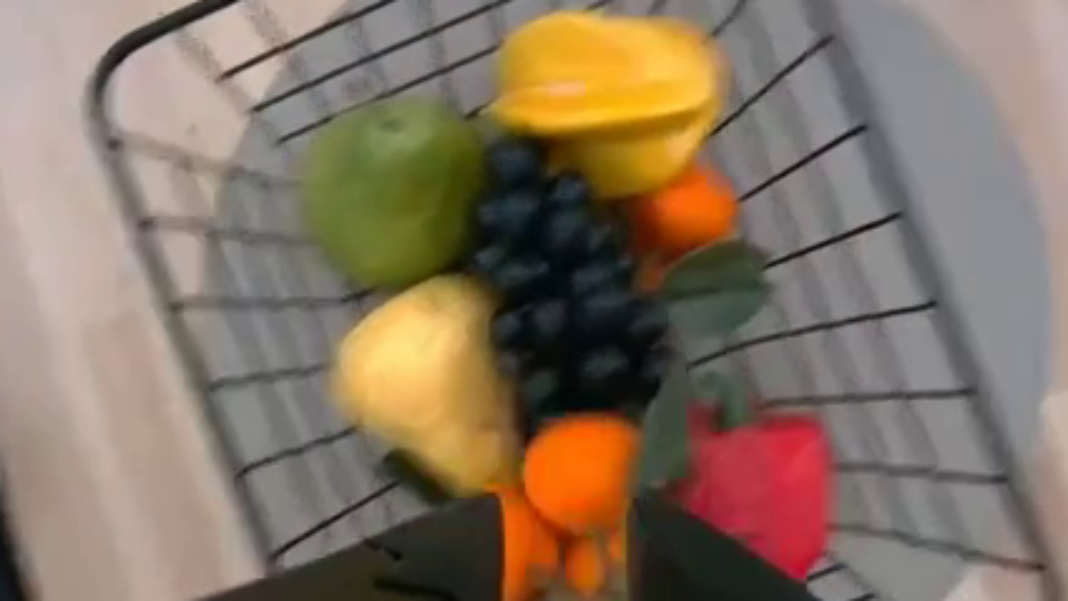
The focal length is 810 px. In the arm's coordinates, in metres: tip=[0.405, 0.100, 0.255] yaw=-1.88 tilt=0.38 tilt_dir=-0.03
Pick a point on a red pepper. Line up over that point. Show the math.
Red pepper: at (762, 489)
Where the gripper would land: (569, 429)
Offset right in the image ≈ 0.071 m
Offset up in the image ≈ -0.018 m
Image right, in the arm's axes = (cos(yaw), sin(yaw)) = (cos(-1.88), sin(-1.88)) = (-0.304, -0.953)
Image up, in the arm's axes = (-sin(yaw), cos(yaw)) = (0.953, -0.304)
Move = offset right · image right + offset up · image up = 0.071 · (-0.304, -0.953) + (-0.018) · (0.953, -0.304) = (-0.039, -0.062) m
Target = tip + move = (0.405, 0.100) + (-0.039, -0.062) = (0.366, 0.038) m
Distance to move = √((-0.039)² + (-0.062)²) = 0.073 m
Lined up to begin with (within 0.02 m)? 0.073 ≥ 0.02, so no
